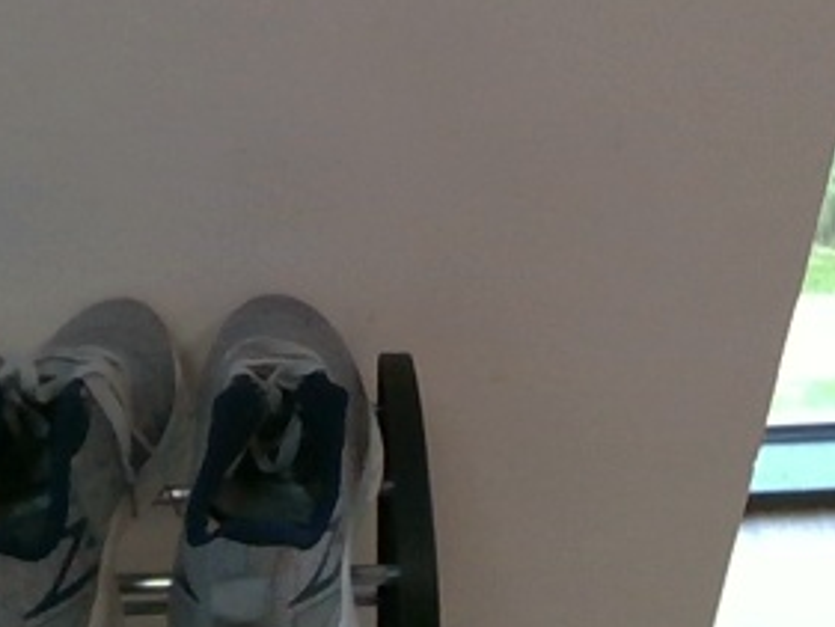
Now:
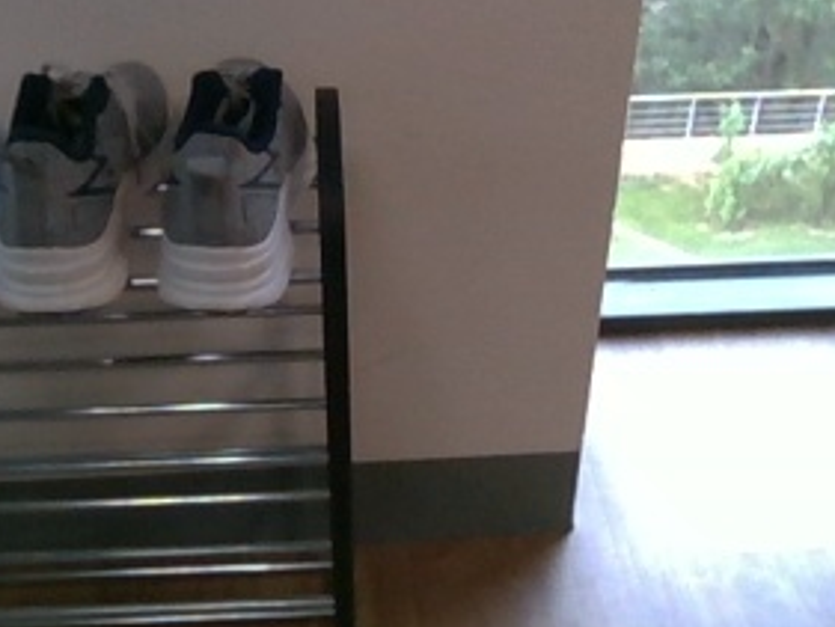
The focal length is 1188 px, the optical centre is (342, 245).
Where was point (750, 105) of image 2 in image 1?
hidden
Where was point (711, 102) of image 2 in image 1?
hidden
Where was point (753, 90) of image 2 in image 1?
hidden
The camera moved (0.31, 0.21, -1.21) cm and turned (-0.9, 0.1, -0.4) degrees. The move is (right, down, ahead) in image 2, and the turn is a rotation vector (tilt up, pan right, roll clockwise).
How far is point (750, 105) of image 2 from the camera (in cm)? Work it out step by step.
In image 1: hidden, so can't triangulate
Estimated depth ≈ 131.0 cm
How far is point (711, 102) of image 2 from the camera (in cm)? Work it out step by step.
In image 1: hidden, so can't triangulate
Estimated depth ≈ 130.8 cm
